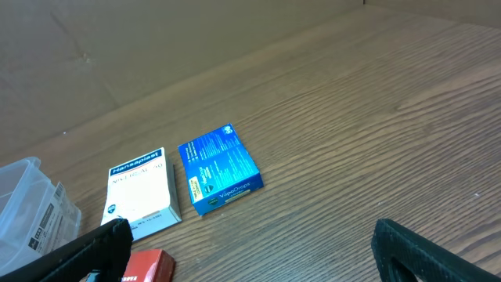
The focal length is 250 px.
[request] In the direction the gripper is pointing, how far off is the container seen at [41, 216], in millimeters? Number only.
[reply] 137
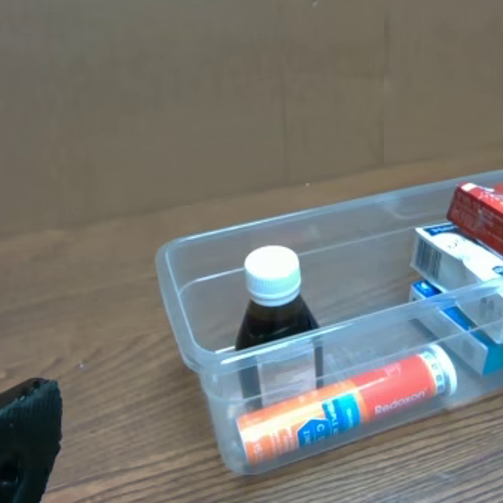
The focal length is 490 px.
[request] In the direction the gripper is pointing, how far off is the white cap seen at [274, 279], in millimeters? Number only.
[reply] 147
